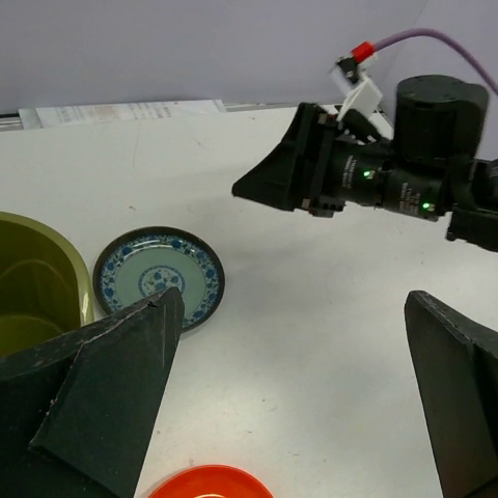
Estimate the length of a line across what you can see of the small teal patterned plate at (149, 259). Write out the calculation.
Real size: about 15.0 cm
Edge pixels: (97, 260), (223, 289)
Apparent size = sqrt((223 - 97)^2 + (289 - 260)^2) = 129 px
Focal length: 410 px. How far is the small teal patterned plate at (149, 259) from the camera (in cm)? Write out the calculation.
Depth = focal length * real size / apparent size = 410 * 15.0 / 129 = 47.7 cm
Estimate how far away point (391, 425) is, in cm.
50.0
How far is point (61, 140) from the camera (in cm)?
57.0
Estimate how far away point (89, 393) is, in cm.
8.8
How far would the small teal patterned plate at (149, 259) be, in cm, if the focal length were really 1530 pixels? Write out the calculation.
Depth = focal length * real size / apparent size = 1530 * 15.0 / 129 = 177.9 cm
